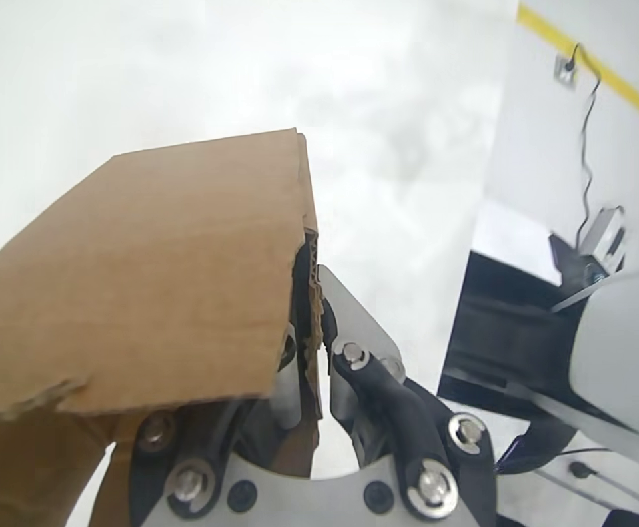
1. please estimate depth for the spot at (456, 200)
approximately 14.8 inches
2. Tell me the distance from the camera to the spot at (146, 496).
approximately 2.3 inches
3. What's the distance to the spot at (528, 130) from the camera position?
approximately 47.1 inches
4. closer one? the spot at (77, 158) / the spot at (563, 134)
the spot at (77, 158)
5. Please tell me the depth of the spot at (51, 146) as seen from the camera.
approximately 10.0 inches
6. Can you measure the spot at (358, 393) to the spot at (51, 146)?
approximately 12.6 inches
